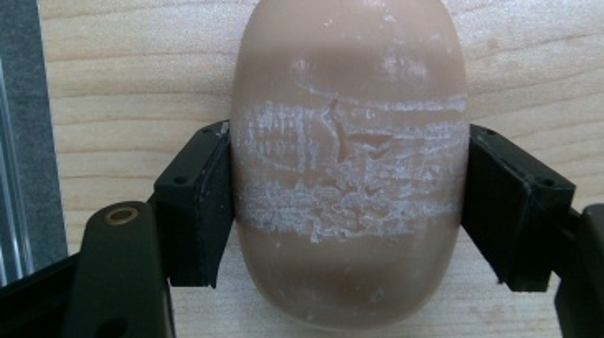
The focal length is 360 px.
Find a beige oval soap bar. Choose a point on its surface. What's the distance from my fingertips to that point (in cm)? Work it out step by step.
Where the fingertips would meet: at (337, 165), depth ≈ 11.4 cm
Beige oval soap bar: at (349, 104), depth ≈ 6.7 cm
Forward = object depth - fingertip depth = 6.7 - 11.4 = -4.7 cm
Right of the fingertips ≈ -0.2 cm
Down from the fingertips ≈ -1.4 cm
Total distance = √(forward² + right² + down²) = √((-4.7)² + (-0.2)² + (-1.4)²) = 4.9 cm
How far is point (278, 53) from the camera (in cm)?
6.9
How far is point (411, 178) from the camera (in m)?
0.069
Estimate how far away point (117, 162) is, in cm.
10.7
